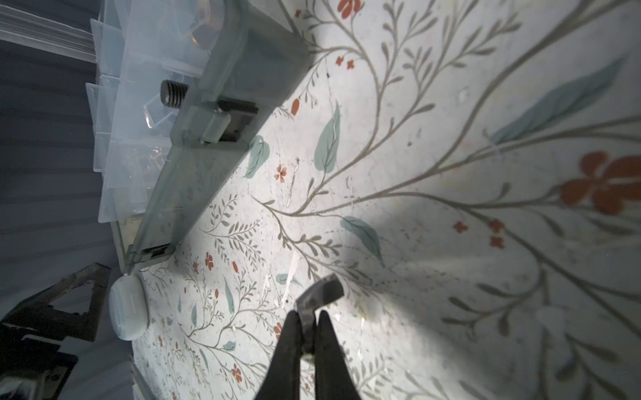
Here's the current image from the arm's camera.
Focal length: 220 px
The camera's distance to the spot at pixel x=156, y=76 comes out to 14.5 cm.
The spot at pixel x=388, y=272 sits 10.0 cm from the camera.
Of the spot at pixel x=129, y=297 and the spot at pixel x=458, y=237, the one in front from the camera's view is the spot at pixel x=458, y=237.
